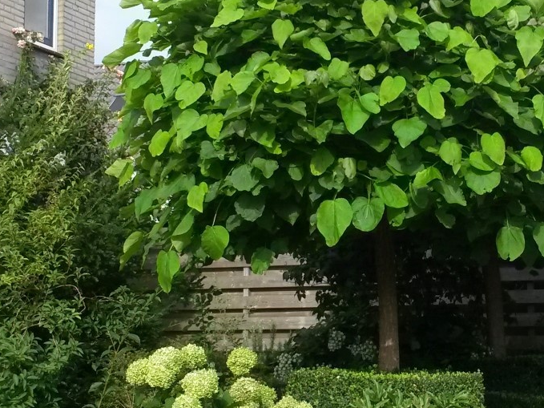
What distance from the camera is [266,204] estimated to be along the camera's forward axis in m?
6.34

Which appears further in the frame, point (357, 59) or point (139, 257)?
point (139, 257)

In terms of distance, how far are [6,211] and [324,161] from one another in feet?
8.33

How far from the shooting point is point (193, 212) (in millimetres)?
6372

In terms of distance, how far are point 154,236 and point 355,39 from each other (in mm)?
1739

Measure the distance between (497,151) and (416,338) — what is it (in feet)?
12.3

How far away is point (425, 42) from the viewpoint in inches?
238

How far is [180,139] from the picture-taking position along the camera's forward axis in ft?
20.0

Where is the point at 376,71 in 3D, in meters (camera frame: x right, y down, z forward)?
(0.56, -0.70, 5.93)

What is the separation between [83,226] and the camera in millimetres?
7788

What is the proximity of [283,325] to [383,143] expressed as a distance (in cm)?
491

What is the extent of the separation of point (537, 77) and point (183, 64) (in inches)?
76.6

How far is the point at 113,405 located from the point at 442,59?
10.6ft

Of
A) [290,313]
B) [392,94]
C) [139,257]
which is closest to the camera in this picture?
[392,94]

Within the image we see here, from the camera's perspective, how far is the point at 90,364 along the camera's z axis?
7686 millimetres

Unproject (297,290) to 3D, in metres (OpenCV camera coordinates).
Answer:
(0.23, 0.75, 9.67)

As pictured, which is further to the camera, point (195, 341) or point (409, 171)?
point (195, 341)

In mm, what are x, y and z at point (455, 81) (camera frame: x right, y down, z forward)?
(996, -666, 5994)

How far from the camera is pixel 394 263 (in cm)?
770

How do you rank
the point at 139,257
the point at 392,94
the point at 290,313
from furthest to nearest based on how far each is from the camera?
the point at 290,313 > the point at 139,257 > the point at 392,94

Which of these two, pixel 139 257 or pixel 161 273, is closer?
pixel 161 273

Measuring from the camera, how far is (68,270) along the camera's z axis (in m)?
7.70

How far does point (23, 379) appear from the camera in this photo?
7.05m
